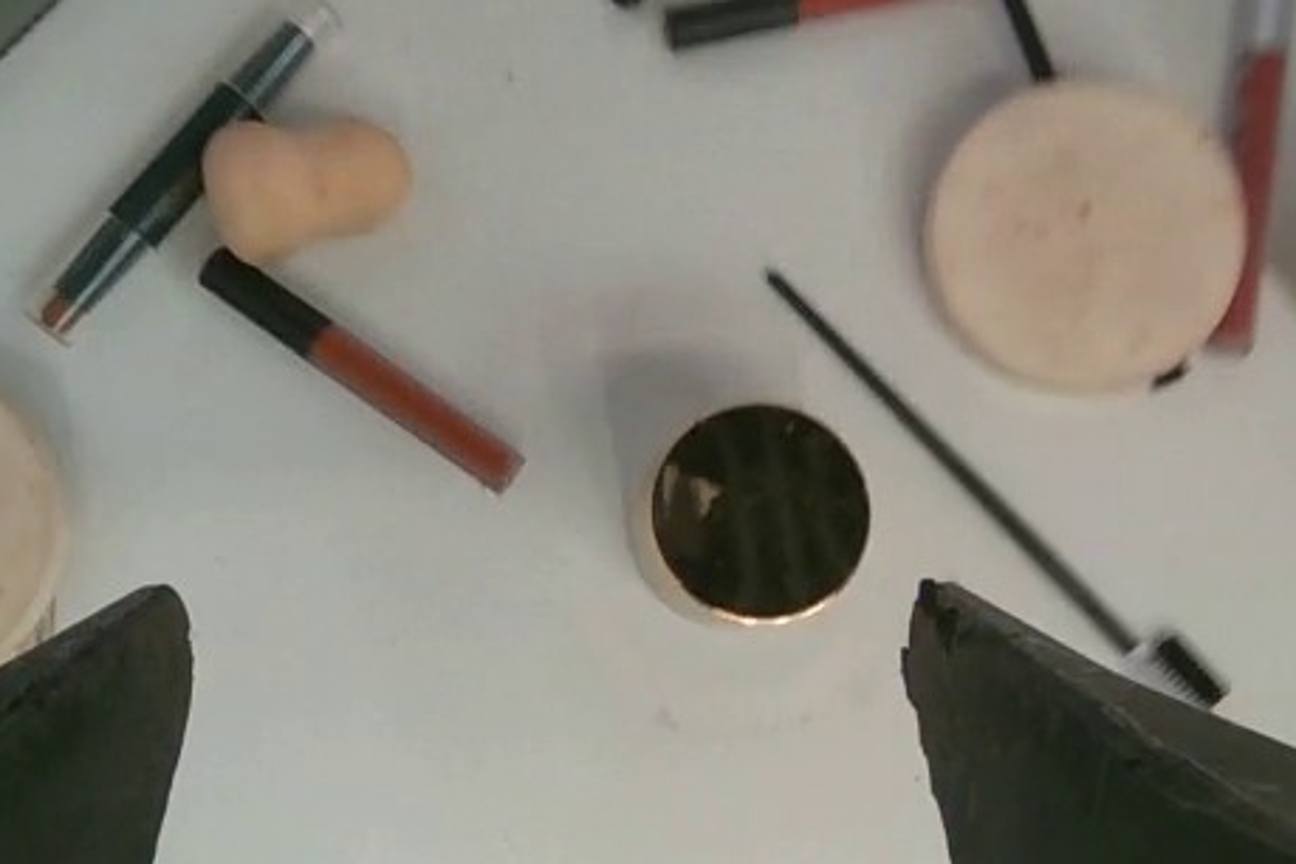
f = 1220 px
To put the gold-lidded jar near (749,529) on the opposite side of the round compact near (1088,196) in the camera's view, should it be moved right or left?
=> right
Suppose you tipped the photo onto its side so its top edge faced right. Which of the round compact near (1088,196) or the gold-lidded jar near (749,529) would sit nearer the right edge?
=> the round compact
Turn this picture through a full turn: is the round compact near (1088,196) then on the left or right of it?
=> right
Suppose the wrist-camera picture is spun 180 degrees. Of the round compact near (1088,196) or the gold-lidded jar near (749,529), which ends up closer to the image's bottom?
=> the round compact
